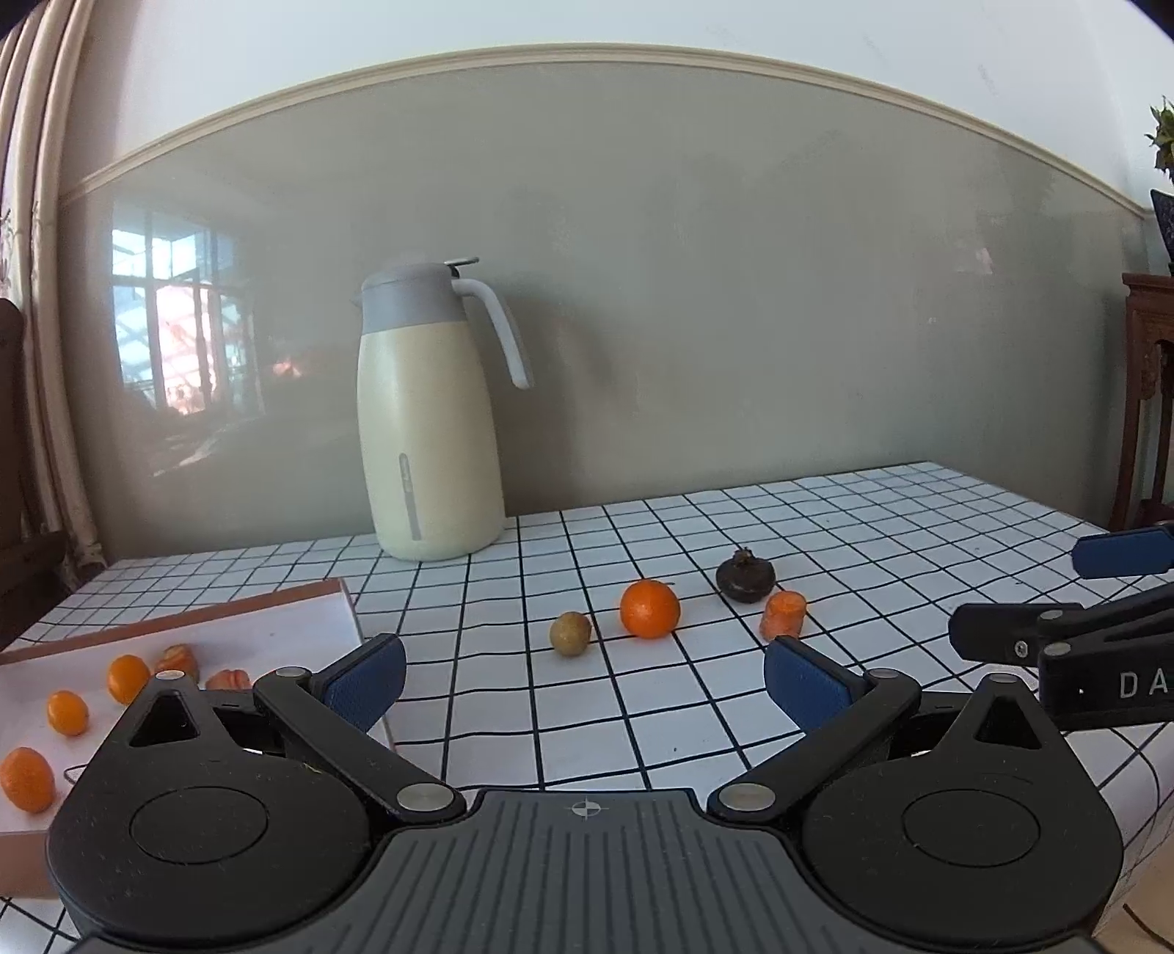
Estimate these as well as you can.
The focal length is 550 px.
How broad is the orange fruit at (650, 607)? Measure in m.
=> 0.039
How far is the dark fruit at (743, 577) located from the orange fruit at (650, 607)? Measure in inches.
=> 3.2
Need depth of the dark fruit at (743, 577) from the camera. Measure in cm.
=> 37.9
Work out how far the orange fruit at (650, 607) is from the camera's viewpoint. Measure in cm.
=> 34.2
